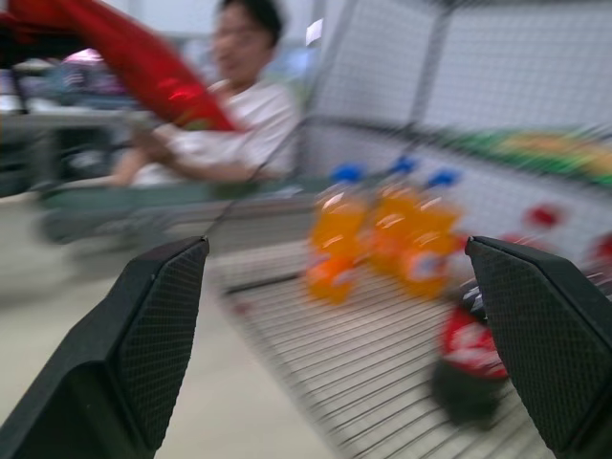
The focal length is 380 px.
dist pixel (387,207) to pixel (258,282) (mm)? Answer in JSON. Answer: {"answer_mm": 189}
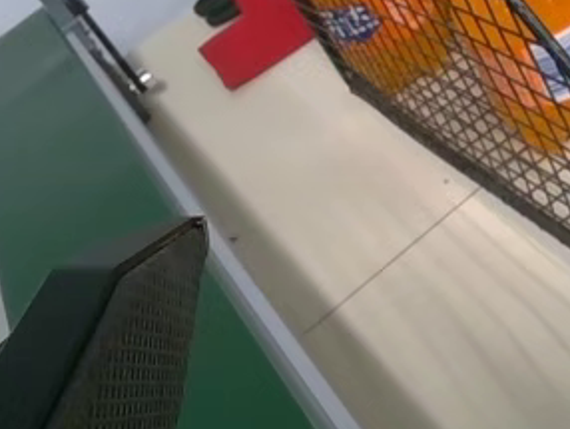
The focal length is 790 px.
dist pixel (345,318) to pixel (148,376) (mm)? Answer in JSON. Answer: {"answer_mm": 255}
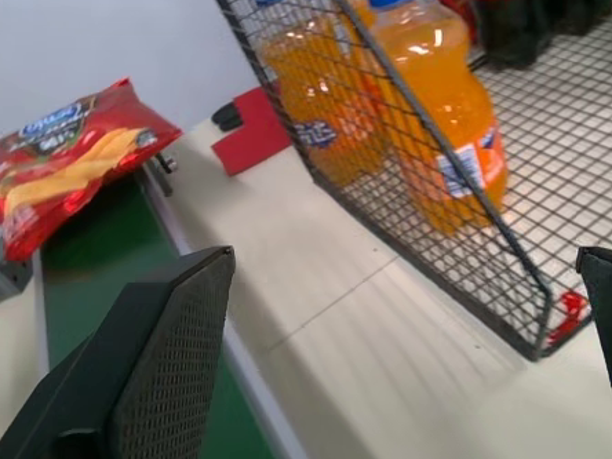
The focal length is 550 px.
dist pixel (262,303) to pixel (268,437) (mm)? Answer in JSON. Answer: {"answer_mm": 177}
